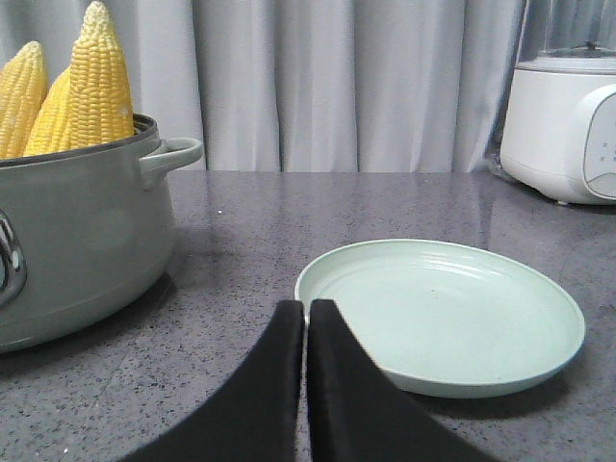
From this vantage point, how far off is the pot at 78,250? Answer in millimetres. That's 306 mm.
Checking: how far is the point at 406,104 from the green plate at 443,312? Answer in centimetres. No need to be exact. I'd say 48 cm.
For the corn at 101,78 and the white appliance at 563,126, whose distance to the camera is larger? I'd go with the white appliance.
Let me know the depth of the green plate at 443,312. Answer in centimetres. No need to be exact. I'd estimate 36 cm.
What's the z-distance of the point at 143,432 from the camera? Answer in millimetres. I'd estimate 263 mm.
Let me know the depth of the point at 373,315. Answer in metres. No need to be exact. Close to 0.36 m.
